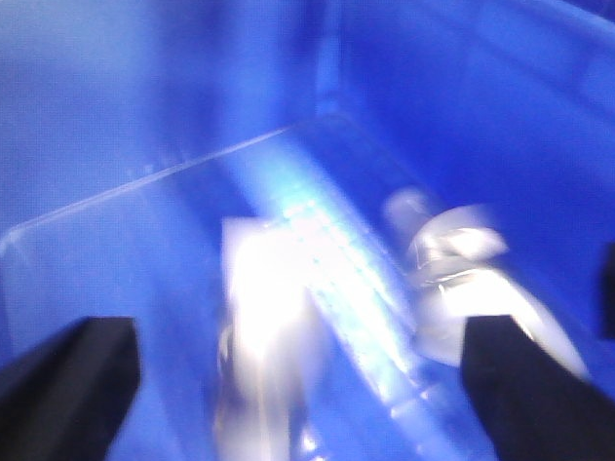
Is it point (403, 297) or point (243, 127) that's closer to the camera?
point (403, 297)

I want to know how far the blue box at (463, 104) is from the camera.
That's 0.296 metres.

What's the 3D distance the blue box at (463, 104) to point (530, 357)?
About 0.237 metres, straight-line.

